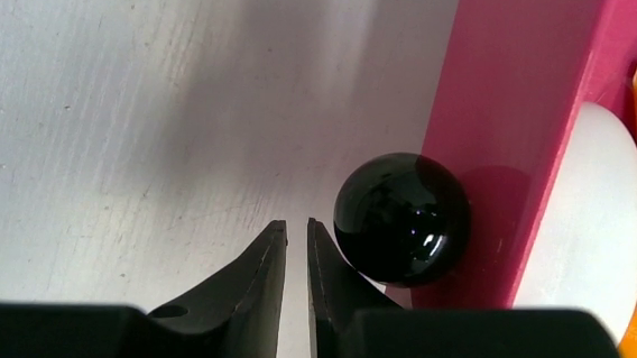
does the gripper need to shift right to line up with the egg at x=587, y=260
Return a boolean.

True

does the gripper need to shift right to line up with the black knob at x=402, y=213
Return a boolean.

True

Could you estimate how far the egg at x=587, y=260 is from the camera, in millimeters? Tell me briefly.

Close to 103 mm.

